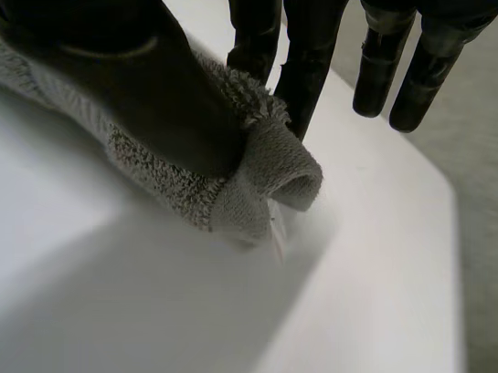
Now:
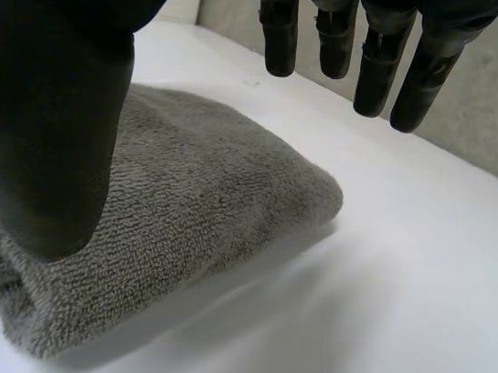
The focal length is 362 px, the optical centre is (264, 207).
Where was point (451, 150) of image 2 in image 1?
out of view
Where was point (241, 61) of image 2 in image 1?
out of view
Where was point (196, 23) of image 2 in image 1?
out of view
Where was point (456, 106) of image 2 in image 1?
out of view
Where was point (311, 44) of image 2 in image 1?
out of view
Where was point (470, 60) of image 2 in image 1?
out of view
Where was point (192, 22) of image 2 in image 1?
out of view
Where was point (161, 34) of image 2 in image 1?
out of view
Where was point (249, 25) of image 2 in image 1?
out of view
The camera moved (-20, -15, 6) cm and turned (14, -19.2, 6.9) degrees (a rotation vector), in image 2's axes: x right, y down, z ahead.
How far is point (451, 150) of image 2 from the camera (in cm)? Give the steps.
Same point in image 1: out of view, so can't triangulate
Depth by eye ≈ 63.5 cm
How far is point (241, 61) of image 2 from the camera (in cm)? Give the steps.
Same point in image 1: out of view, so can't triangulate
Depth by eye ≈ 74.2 cm
